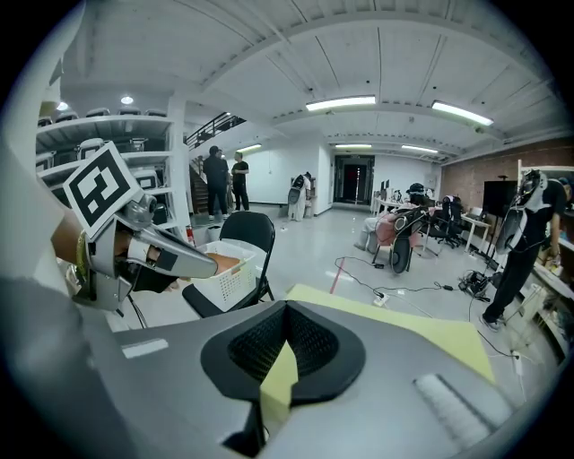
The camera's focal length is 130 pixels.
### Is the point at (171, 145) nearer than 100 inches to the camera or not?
Yes

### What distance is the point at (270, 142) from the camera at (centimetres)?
455.3 centimetres

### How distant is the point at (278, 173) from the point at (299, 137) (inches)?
57.3 inches

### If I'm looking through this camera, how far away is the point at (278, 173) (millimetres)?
4767 millimetres

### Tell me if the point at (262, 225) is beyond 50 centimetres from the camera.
Yes

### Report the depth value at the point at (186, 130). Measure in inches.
210.0 inches

